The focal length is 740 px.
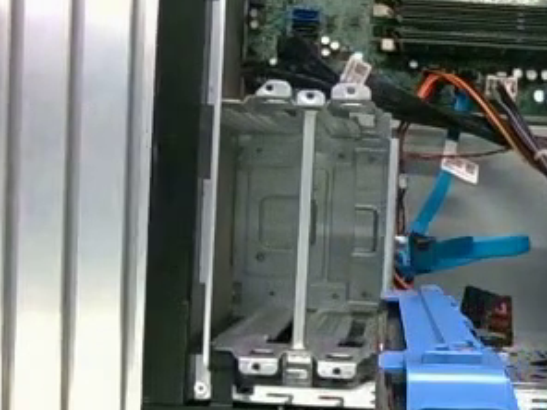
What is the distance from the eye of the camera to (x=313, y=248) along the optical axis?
1.577 ft

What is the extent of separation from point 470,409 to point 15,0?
484mm

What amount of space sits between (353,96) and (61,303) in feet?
0.927

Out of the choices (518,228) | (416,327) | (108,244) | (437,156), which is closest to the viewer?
(416,327)

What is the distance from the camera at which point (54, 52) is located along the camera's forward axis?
1.690 feet

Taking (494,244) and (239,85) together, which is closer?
(494,244)

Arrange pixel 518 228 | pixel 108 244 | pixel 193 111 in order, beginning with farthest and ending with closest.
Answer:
pixel 108 244
pixel 518 228
pixel 193 111

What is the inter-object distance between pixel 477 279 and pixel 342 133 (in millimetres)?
133

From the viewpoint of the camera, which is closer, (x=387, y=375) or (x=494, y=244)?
(x=387, y=375)

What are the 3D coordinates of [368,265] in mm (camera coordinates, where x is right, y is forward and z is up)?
(63, 477, -39)

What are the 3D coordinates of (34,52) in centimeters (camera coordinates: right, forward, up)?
(-15.5, 51.7, 10.0)

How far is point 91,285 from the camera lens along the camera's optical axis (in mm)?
511

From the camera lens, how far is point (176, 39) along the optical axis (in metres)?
0.319

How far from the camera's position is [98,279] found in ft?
1.673

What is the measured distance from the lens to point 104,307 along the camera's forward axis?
50.9 centimetres

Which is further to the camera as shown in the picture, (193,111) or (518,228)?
(518,228)

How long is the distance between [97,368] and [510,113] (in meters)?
0.316

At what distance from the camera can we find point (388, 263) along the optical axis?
331mm

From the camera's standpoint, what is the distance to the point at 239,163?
1.601ft

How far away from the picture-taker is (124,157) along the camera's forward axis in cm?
50.7

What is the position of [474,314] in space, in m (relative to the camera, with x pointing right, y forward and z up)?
(0.082, 0.293, -0.045)

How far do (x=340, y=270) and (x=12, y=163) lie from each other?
0.753 feet

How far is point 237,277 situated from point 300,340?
16.1cm
